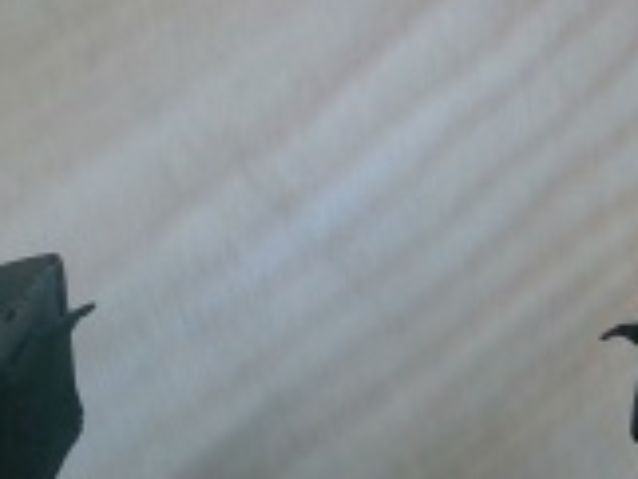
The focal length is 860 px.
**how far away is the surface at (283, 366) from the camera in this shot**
Somewhere near 13.1 cm.

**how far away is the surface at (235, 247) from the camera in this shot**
Somewhere near 14.1 cm.

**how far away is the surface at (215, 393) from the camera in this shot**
Somewhere near 12.9 cm.

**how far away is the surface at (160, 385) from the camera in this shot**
Somewhere near 13.0 cm.

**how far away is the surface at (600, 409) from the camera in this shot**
Somewhere near 12.8 cm.

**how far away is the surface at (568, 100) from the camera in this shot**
Somewhere near 15.4 cm.

